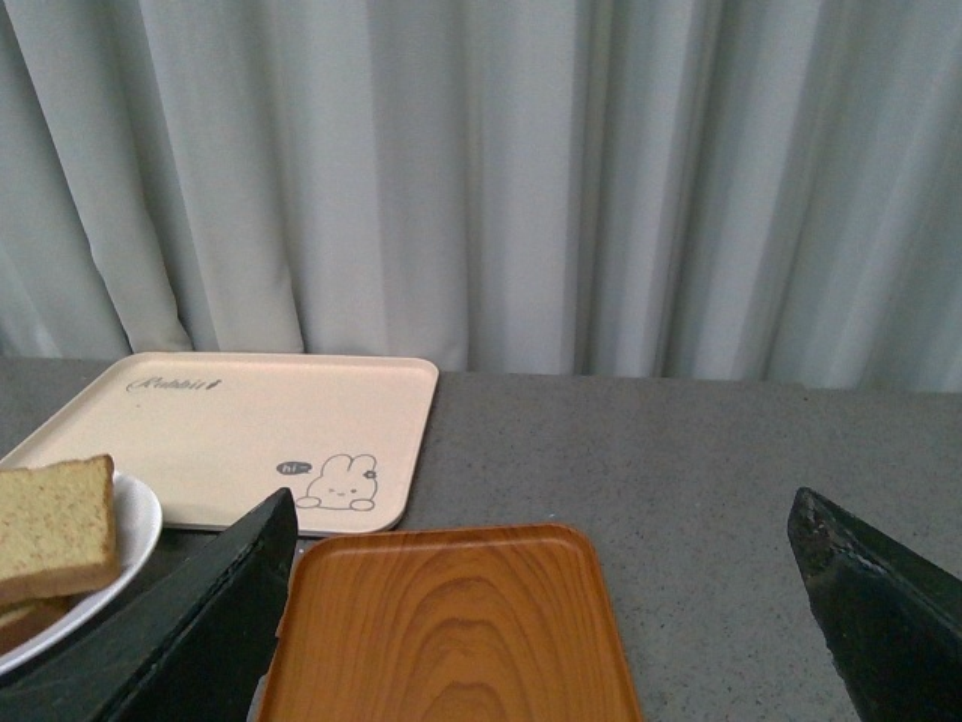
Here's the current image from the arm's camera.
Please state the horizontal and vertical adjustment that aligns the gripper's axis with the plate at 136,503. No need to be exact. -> Left: 262 millimetres / down: 234 millimetres.
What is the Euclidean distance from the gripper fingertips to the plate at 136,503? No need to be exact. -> About 431 millimetres.
